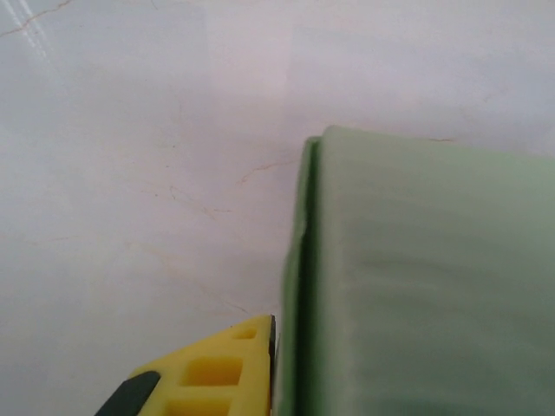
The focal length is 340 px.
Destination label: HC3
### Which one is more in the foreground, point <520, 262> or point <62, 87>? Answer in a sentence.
Of point <520, 262> and point <62, 87>, the camera is closer to point <520, 262>.

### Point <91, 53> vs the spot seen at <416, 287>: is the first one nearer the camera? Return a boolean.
False

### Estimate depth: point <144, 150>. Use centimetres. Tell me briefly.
The camera sees point <144, 150> at a depth of 18.1 centimeters.

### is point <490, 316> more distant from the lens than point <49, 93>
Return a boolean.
False

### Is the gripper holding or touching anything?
The yellow gripper finger appears to be right up against the side of a pale green object.

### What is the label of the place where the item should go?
The item should go to HC3.

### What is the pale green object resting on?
a glossy whitish surface with thin brownish veins

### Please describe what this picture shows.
A close view of a smooth pale green object on a shiny whitish surface with faint brownish veins, with part of a yellow and black gripper finger at the bottom edge.

